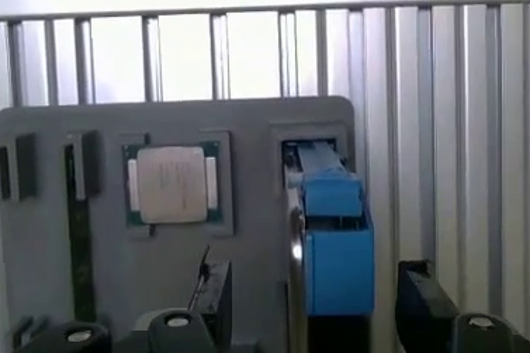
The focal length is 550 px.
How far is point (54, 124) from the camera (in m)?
0.31
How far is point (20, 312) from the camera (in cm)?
32.2
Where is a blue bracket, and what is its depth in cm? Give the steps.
Location: (338, 256)
Endpoints: (306, 232), (372, 224)
Size in the image = √((372 − 306)² + (232 − 224)²) = 66 px
Real size ≈ 2.1 cm
Depth = focal length × real size / size in the image = 550 × 2.1 / 66 = 17.5 cm
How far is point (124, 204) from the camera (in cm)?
30.9
